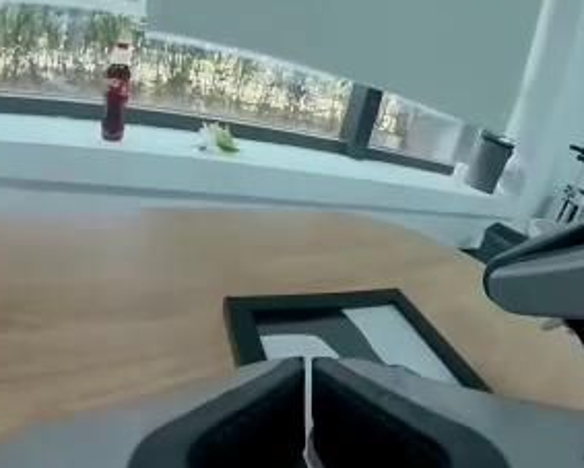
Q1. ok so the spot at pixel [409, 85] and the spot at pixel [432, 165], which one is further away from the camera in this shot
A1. spot at pixel [432, 165]

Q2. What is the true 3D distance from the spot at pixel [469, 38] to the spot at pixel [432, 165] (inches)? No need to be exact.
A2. 27

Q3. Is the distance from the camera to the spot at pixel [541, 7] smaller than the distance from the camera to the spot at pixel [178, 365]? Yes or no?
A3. no

